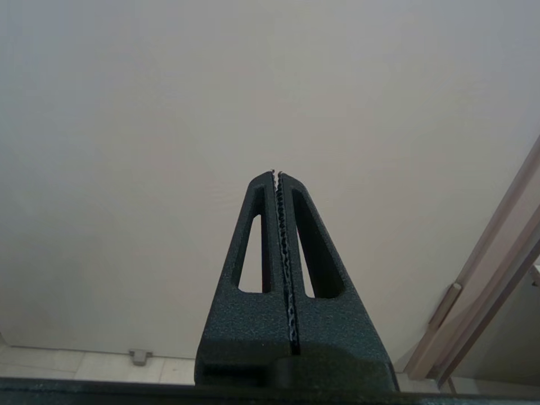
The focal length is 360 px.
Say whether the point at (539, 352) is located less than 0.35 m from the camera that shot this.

no

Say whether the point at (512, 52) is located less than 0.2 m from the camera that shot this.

no

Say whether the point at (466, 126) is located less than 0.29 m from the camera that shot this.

no

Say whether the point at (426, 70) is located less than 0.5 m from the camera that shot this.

yes

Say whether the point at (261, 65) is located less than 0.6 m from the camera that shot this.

yes

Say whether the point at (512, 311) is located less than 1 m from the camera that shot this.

yes

